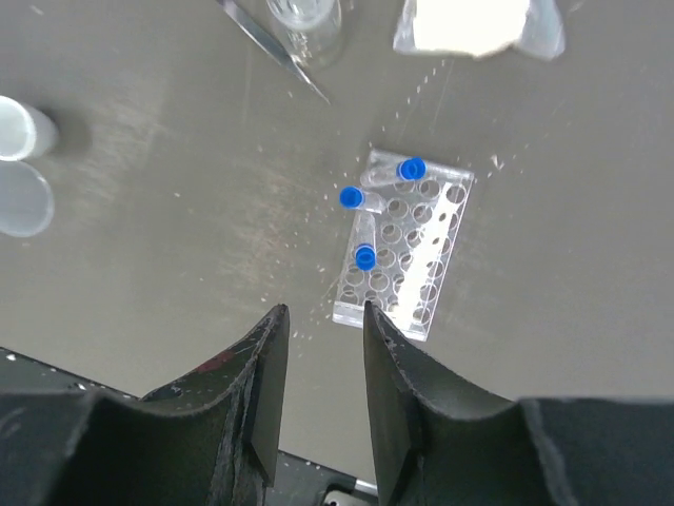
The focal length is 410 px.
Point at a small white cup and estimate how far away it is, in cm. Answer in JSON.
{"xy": [28, 134], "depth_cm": 29.5}
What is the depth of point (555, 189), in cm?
32.8
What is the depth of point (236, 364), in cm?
9.1
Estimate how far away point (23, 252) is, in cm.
35.1
